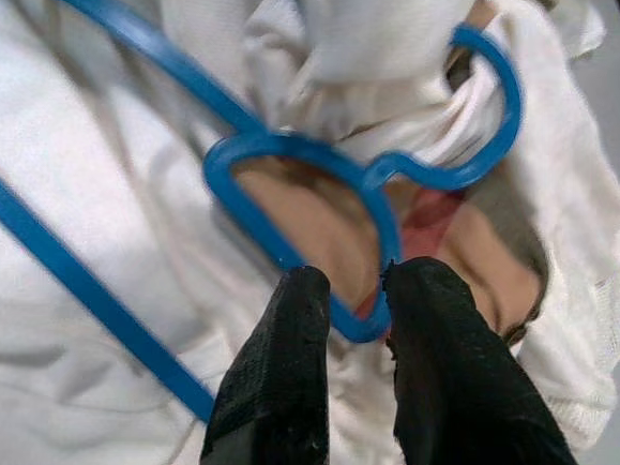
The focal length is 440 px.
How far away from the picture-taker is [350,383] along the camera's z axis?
0.474 feet

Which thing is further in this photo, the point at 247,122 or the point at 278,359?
the point at 247,122

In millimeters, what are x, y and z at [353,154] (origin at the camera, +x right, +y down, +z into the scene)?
(14, -25, 137)

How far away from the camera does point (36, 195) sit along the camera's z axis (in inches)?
4.45

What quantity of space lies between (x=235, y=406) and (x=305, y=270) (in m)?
0.041

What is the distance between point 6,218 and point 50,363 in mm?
37

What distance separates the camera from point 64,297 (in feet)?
0.362

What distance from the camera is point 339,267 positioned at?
136 millimetres

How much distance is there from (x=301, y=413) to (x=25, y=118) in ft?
0.362

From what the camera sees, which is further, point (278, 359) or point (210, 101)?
point (210, 101)

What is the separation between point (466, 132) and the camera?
144 mm

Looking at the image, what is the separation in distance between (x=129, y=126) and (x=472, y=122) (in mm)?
112

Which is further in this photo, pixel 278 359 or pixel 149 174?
pixel 149 174

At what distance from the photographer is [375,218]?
0.138 m

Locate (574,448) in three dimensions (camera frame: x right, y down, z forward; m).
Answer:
(0.130, 0.106, 0.205)

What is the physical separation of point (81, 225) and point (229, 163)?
44mm

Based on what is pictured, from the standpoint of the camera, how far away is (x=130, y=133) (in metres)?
0.135

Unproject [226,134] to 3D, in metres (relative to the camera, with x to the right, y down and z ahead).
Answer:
(-0.027, -0.032, 0.141)

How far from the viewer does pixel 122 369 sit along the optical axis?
4.43 inches

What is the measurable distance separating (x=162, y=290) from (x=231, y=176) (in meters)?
0.039

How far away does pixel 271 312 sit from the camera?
0.081m
